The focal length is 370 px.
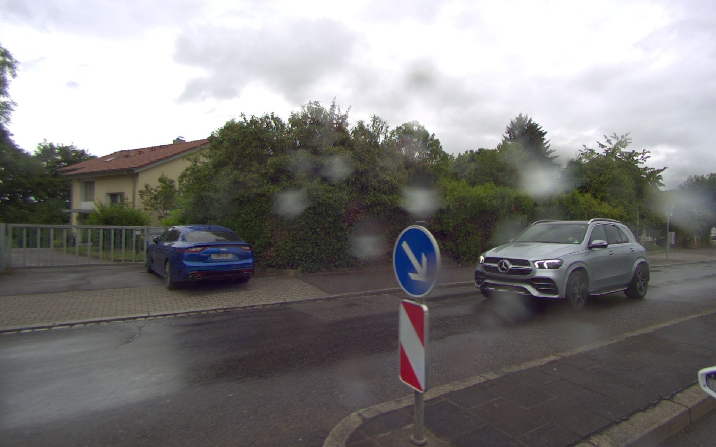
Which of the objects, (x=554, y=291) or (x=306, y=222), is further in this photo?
(x=306, y=222)

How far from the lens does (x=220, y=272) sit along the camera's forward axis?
8.05 meters

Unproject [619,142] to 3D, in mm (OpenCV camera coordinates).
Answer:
(26894, -8307, 38119)

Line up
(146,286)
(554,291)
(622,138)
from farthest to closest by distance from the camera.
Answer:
(622,138) → (146,286) → (554,291)

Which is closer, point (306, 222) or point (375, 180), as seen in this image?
point (306, 222)

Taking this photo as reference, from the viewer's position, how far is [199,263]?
306 inches

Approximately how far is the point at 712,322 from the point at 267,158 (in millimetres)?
10010

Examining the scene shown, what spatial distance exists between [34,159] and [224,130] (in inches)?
2089

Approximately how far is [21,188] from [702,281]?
63.5 m

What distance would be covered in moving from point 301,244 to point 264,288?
2.46 meters

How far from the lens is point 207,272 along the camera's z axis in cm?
788

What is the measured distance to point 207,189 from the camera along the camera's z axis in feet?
38.0

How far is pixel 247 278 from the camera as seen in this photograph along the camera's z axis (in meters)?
9.22

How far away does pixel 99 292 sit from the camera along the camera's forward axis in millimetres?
7362

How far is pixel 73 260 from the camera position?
12.6 metres

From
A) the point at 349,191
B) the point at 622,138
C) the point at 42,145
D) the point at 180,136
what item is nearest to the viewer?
the point at 349,191

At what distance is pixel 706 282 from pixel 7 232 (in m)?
19.5

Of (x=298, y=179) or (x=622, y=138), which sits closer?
(x=298, y=179)

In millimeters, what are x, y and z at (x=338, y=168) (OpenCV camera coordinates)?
(-671, -1687, 11149)

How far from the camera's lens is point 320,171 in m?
11.5

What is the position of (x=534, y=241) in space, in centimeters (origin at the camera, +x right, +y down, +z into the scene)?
(349, 29, 736)

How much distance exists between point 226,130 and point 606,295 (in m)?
10.6

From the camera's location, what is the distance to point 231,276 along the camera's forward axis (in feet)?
26.8
